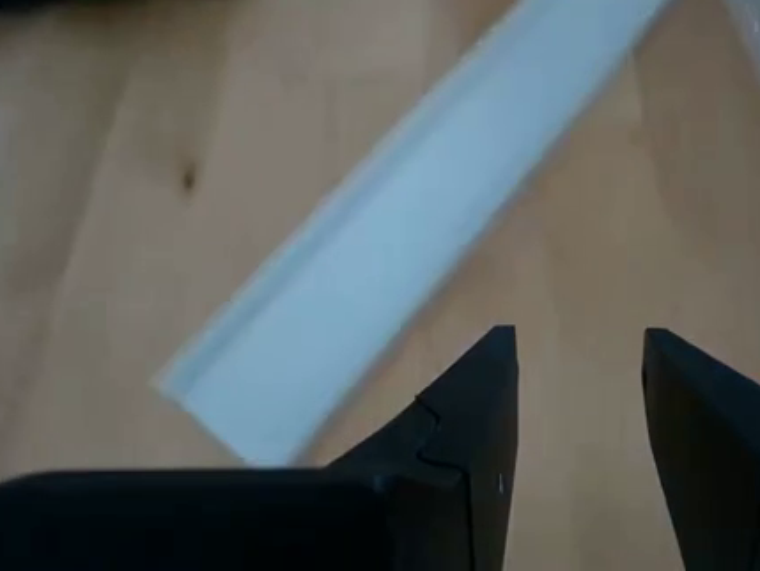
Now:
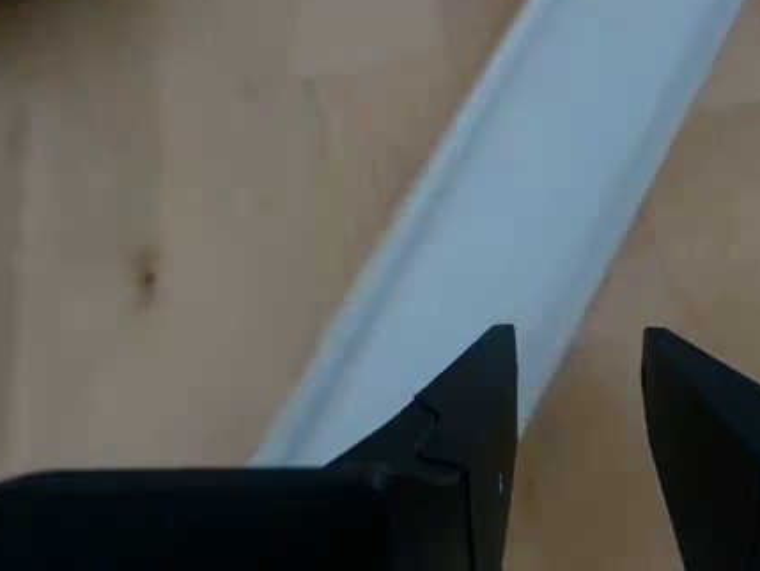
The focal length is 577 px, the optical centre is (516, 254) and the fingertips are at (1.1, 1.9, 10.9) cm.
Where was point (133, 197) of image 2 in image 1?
[191, 131]
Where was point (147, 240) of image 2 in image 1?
[194, 157]
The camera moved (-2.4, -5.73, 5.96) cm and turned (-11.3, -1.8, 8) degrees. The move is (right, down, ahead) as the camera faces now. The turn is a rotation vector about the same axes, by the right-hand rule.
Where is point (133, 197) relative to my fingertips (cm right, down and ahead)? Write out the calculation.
Same point in image 1: (191, 131)
Lens distortion: small
Corrected for the turn = (191, 131) rotated by (11.3, 1.8, -8) degrees = (175, 58)
Shift in y = 58 - 197 = -139 px
Pixels from centre = 58 - 254 = -196 px
Depth = (focal length * move down - pixels from centre * move ahead) / shift = (577 * (-5.73) - (-196) * 5.96) / (-139) = (-3306.21 - (-1168.16)) / (-139) = -2138.05 / (-139) = 15.4 cm
Right of the camera = (x - centre x) * depth / focal length = (133 - 516) * 15.4 / 577 = -10.2 cm
Down from the camera = (y - centre y) * depth / focal length = (197 - 254) * 15.4 / 577 = -1.5 cm
From the fingertips = (right, down, depth) - fingertips = (-10.2, -1.5, 15.4) - (1.1, 1.9, 10.9) = (-11.3, -3.4, 4.5) cm
Between the fingers? no
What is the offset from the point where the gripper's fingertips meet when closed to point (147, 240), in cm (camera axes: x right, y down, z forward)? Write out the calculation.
Same point in image 1: (194, 157)
Lens distortion: small
Corrected for the turn = (194, 157) rotated by (11.3, 1.8, -8) degrees = (185, 85)
Shift in y = 85 - 240 = -155 px
Pixels from centre = 85 - 254 = -169 px
Depth = (focal length * move down - pixels from centre * move ahead) / shift = (577 * (-5.73) - (-169) * 5.96) / (-155) = (-3306.21 - (-1007.24)) / (-155) = -2298.97 / (-155) = 14.8 cm
Right of the camera = (x - centre x) * depth / focal length = (147 - 516) * 14.8 / 577 = -9.5 cm
Down from the camera = (y - centre y) * depth / focal length = (240 - 254) * 14.8 / 577 = -0.4 cm
From the fingertips = (right, down, depth) - fingertips = (-9.5, -0.4, 14.8) - (1.1, 1.9, 10.9) = (-10.6, -2.3, 3.9) cm
Between the fingers? no
